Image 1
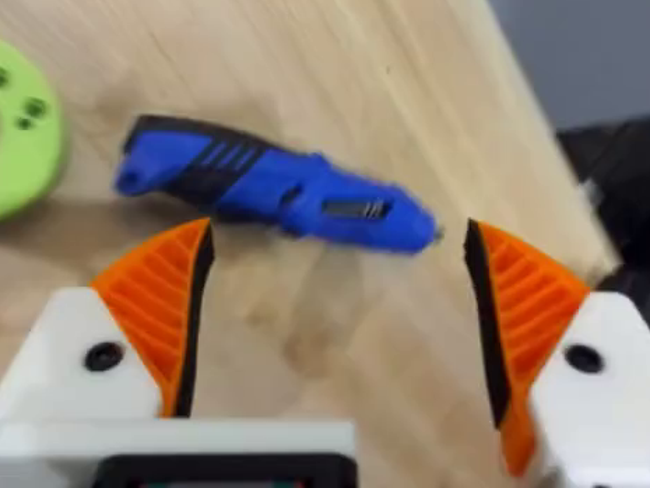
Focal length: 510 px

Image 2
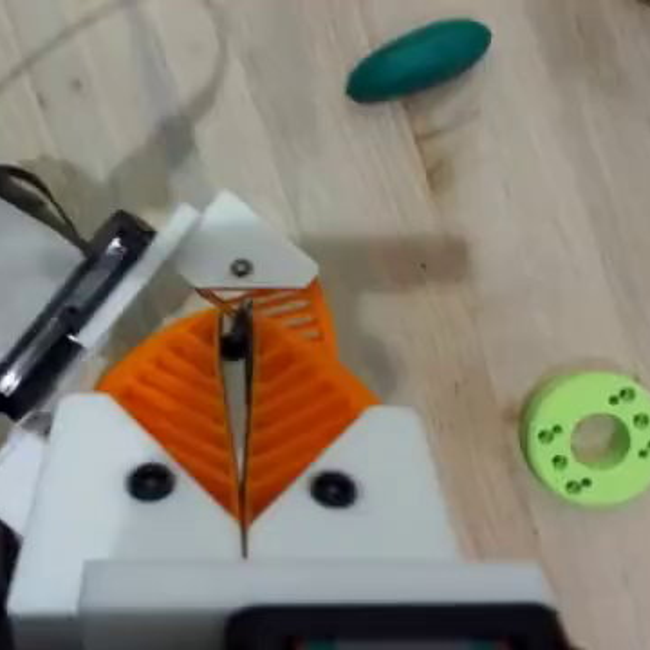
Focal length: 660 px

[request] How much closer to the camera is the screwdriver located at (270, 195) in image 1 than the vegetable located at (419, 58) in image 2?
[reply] 10.8 cm
